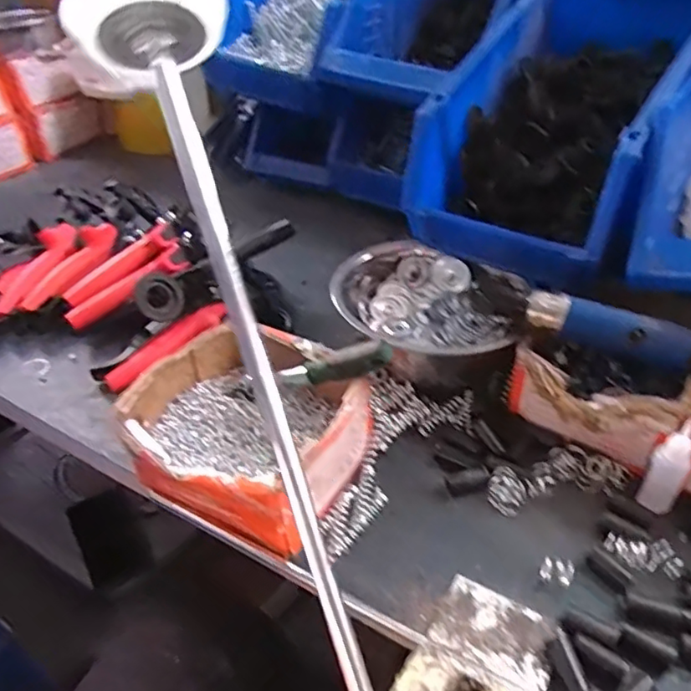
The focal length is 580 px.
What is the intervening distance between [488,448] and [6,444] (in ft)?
2.928

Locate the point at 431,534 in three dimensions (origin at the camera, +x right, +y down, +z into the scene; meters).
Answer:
(0.063, 0.139, 0.416)

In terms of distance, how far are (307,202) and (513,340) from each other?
1.743 ft

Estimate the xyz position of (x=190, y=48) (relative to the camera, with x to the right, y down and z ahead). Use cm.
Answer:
(-5.3, -10.1, 21.2)

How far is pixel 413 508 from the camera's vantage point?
0.434m

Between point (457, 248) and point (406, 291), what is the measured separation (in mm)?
65

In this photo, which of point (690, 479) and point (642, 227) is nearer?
point (690, 479)

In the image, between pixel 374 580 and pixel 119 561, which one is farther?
pixel 119 561

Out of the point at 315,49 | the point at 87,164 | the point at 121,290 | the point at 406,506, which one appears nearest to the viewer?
the point at 406,506

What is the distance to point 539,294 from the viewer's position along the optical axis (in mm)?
465

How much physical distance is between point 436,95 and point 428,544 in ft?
1.312

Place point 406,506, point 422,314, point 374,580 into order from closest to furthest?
point 374,580
point 406,506
point 422,314

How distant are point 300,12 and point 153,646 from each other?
794mm

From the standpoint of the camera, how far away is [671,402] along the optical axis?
41.2 centimetres

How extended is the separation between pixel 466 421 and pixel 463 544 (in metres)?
0.115

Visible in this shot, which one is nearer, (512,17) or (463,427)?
(463,427)

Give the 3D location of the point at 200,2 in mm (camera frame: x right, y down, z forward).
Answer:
(-46, -110, 200)

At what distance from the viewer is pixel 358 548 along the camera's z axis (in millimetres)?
407

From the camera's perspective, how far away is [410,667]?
31.5 centimetres

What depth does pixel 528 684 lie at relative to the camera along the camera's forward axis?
1.068ft

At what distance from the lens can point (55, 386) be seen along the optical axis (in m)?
0.571

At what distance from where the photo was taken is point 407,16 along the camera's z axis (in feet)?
2.635

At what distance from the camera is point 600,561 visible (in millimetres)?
377
